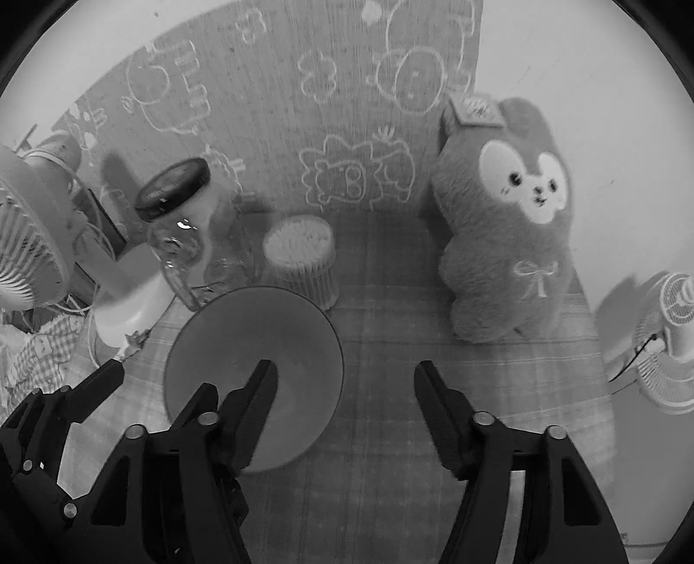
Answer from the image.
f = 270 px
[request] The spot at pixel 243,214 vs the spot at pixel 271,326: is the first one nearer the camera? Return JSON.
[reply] {"estimate": false}
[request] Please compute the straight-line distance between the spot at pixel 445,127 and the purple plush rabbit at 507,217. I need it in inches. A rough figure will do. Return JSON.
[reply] {"estimate_in": 4}
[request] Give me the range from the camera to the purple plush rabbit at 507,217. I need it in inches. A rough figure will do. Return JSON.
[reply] {"estimate_in": 6}
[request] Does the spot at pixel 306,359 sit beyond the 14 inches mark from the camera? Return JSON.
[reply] {"estimate": false}
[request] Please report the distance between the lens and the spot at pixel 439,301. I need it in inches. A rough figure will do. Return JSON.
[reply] {"estimate_in": 10}
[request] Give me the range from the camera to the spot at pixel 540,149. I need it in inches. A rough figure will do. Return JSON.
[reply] {"estimate_in": 6}
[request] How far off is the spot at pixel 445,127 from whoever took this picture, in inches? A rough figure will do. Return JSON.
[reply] {"estimate_in": 7}
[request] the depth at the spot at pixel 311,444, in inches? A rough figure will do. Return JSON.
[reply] {"estimate_in": 5}
